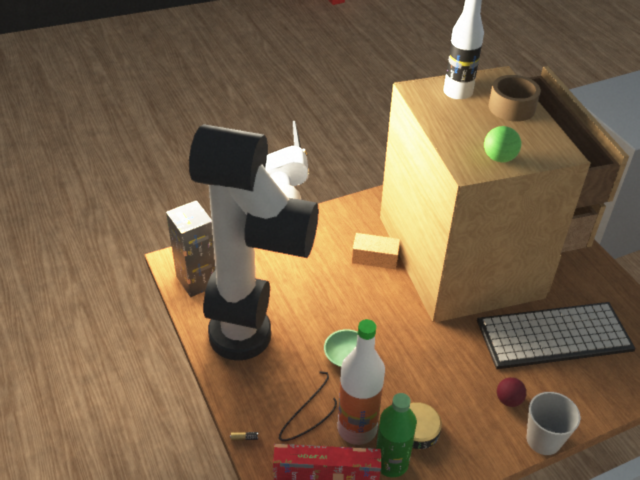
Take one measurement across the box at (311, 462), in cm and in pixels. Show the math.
True span ≈ 18.3 cm
Edge pixels: (273, 462), (380, 462)
Apparent span = 380 - 273 = 107 px
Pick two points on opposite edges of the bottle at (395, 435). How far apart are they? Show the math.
True span ≈ 5.9 cm
Edge pixels: (378, 432), (413, 438)
Apparent span = √((413 - 378)² + (438 - 432)²) = 36 px
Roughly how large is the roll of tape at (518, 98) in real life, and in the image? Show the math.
True span ≈ 9.1 cm
Edge pixels: (491, 93), (537, 102)
Apparent span = √((537 - 491)² + (102 - 93)²) = 47 px
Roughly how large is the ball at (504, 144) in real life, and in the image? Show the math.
True span ≈ 6.4 cm
Edge pixels: (484, 144), (520, 144)
Apparent span = 520 - 484 = 36 px
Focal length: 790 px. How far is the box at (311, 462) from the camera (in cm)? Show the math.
Depth = focal length × true span / apparent span = 790 × 18.3 / 107 = 135.1 cm
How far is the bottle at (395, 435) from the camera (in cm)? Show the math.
Depth = focal length × true span / apparent span = 790 × 5.9 / 36 = 129.5 cm
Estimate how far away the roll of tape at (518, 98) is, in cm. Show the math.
Depth = focal length × true span / apparent span = 790 × 9.1 / 47 = 153.0 cm
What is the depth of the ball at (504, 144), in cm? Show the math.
Depth = focal length × true span / apparent span = 790 × 6.4 / 36 = 140.4 cm
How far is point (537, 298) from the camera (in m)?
1.744
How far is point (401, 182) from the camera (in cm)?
172.9
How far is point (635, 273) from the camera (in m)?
3.079
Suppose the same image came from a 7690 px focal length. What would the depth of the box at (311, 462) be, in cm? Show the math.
Depth = focal length × true span / apparent span = 7690 × 18.3 / 107 = 1315.2 cm
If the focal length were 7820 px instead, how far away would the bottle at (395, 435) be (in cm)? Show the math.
Depth = focal length × true span / apparent span = 7820 × 5.9 / 36 = 1281.6 cm
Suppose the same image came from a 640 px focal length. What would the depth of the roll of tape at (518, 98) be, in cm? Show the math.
Depth = focal length × true span / apparent span = 640 × 9.1 / 47 = 123.9 cm
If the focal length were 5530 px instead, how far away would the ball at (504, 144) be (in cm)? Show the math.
Depth = focal length × true span / apparent span = 5530 × 6.4 / 36 = 983.1 cm
